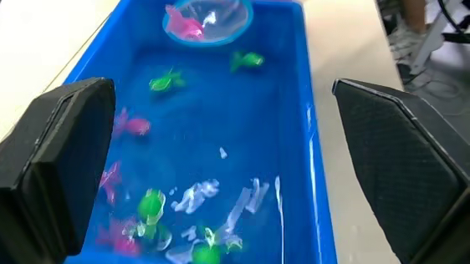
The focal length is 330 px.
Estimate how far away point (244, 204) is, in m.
0.246
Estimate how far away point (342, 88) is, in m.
0.096
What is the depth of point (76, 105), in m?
0.070
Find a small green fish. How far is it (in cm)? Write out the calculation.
Pixel: (251, 59)
Edge pixels: (231, 61), (263, 61)
Size in the image = 263 - 231 = 32 px
True size ≈ 3.6 cm
Distance from the camera = focal length · true size / size in the image = 330 · 3.6 / 32 = 37.1 cm
